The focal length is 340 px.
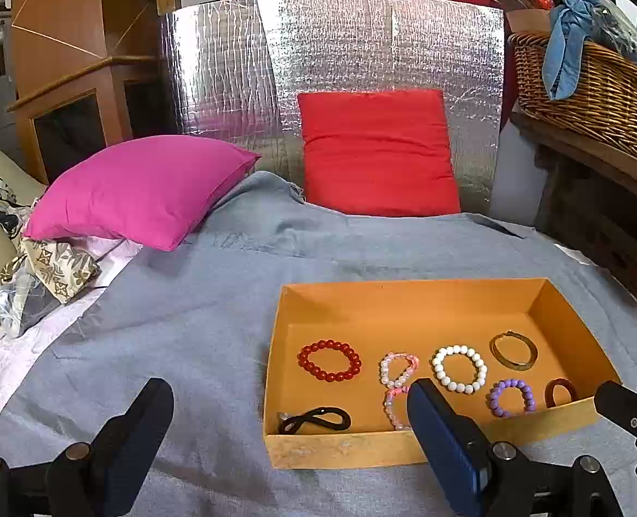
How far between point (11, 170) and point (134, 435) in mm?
1065

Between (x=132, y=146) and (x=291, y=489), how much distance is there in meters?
0.643

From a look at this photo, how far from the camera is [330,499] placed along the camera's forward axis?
22.5cm

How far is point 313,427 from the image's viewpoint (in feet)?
0.921

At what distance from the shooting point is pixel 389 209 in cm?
78.2

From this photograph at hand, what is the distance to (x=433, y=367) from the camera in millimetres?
342

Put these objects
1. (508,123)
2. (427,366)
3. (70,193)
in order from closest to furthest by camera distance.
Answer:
(427,366)
(70,193)
(508,123)

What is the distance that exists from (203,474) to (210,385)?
0.108m

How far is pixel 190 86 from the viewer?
85.9 cm

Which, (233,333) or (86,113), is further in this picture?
(86,113)

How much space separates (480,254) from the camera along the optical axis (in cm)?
56.7

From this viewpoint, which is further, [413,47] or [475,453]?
[413,47]

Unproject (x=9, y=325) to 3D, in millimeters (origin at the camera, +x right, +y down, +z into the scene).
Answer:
(-550, 105, 402)

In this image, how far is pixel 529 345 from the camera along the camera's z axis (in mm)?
356

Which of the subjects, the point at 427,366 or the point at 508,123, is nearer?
the point at 427,366

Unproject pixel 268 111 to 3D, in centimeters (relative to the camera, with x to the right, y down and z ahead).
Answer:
(-13.8, -43.5, 91.5)

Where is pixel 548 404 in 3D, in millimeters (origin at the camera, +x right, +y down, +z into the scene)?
(255, 148, 278)

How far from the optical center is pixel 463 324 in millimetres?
401

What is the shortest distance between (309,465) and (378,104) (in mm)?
863

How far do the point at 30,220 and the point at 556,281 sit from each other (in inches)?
38.82

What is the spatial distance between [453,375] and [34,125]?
118.9cm

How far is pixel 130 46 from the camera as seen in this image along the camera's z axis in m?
0.702

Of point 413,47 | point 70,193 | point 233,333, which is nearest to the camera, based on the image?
point 233,333
